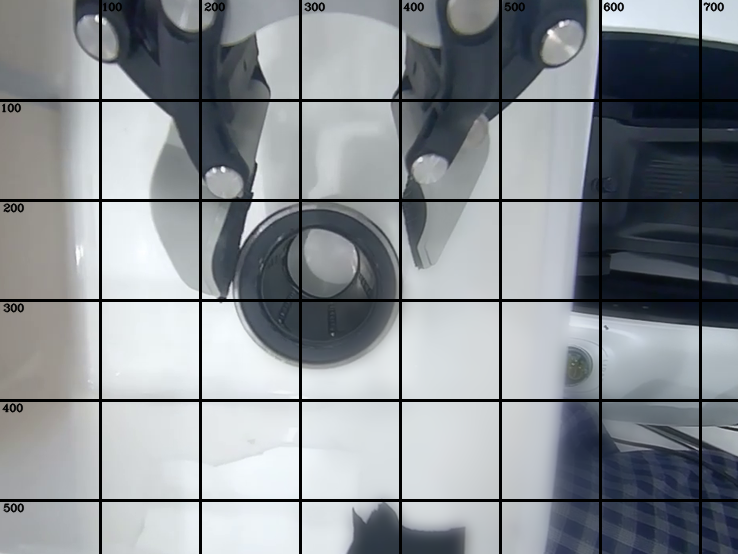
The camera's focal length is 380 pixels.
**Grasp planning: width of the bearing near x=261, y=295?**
4.9 cm

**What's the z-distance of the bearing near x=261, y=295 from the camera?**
11.4 cm

